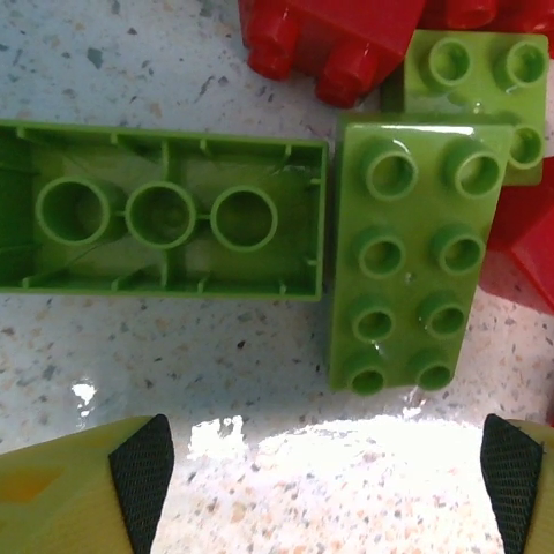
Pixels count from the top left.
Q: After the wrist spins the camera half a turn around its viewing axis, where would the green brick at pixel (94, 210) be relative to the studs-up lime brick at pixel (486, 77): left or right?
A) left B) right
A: B) right
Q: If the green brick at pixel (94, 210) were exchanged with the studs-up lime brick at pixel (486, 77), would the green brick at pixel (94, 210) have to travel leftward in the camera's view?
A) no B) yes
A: A) no
